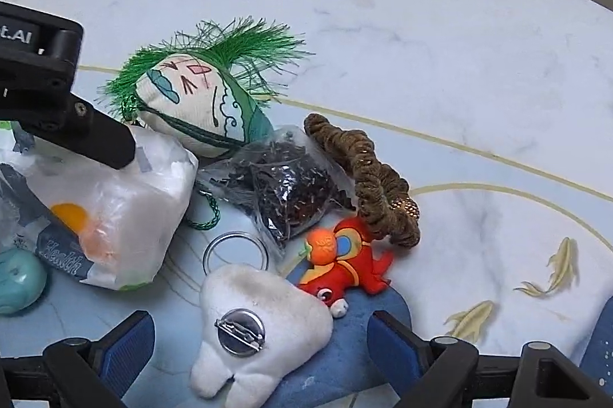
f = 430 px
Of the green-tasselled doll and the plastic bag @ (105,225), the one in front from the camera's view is the plastic bag.
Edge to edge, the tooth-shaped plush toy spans 0.042 meters.
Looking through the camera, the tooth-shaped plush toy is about 0.152 meters away.
